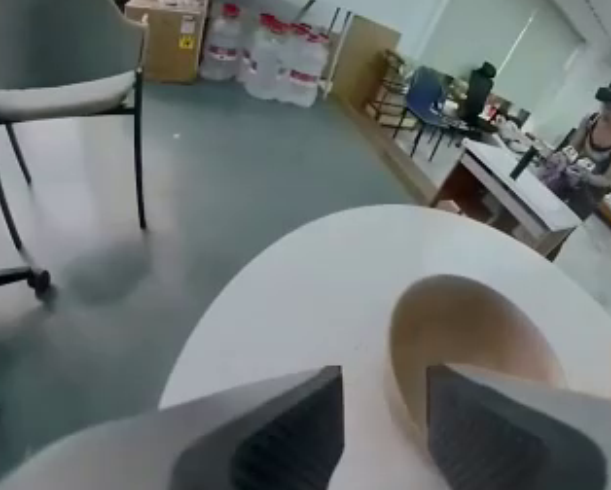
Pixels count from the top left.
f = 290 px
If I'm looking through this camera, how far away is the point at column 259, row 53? 1787 millimeters.
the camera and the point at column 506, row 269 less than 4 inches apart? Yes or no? No.
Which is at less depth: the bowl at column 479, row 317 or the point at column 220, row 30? The bowl at column 479, row 317.
